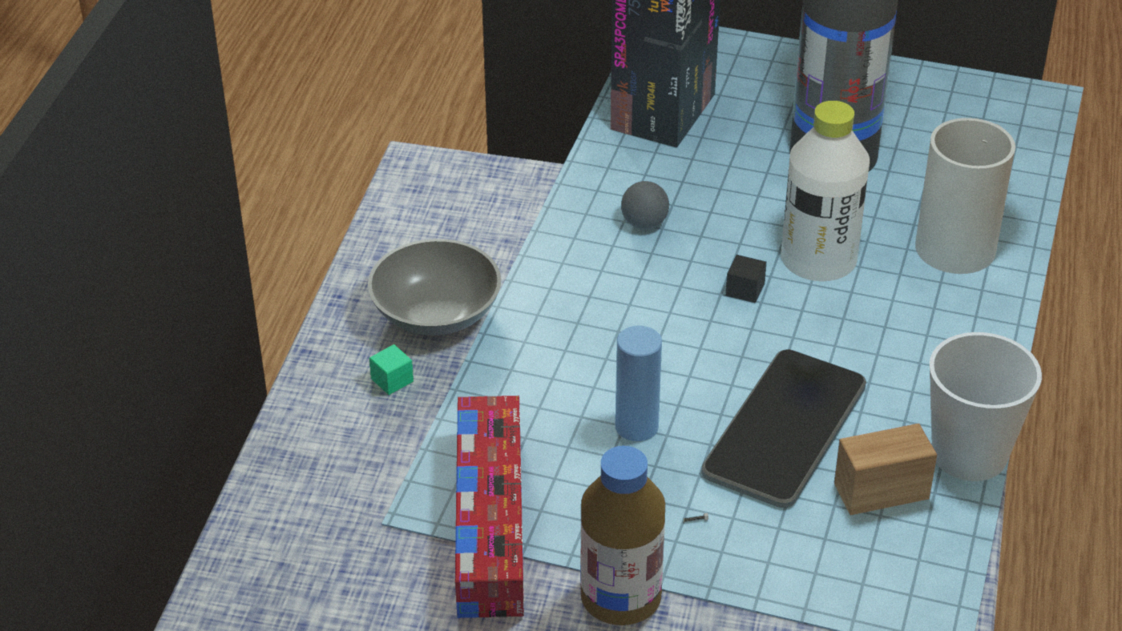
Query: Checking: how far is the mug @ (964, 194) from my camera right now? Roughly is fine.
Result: 1.5 m
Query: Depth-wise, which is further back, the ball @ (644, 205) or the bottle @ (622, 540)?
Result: the ball
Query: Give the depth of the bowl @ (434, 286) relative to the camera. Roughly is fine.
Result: 1.6 m
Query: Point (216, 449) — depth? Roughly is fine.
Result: 1.9 m
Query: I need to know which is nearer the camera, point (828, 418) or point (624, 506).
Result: point (624, 506)
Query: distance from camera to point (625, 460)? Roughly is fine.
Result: 1.3 m
